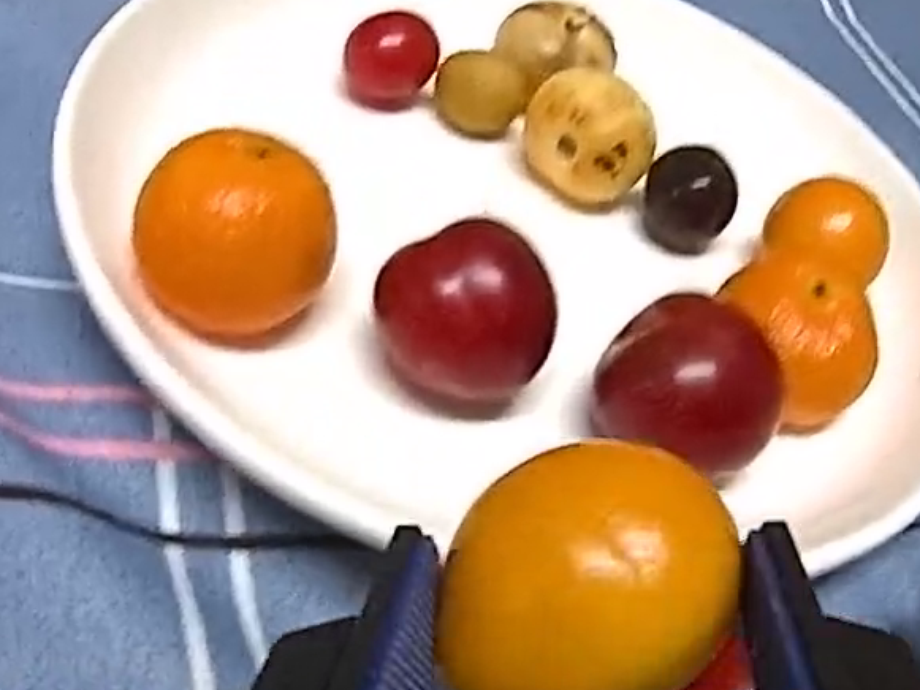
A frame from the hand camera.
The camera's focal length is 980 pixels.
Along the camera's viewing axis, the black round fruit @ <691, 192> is 10.7in out.
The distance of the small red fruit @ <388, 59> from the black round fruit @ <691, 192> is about 3.8in.
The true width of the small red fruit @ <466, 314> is 1.5in.
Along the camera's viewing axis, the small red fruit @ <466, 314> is 7.6in out.
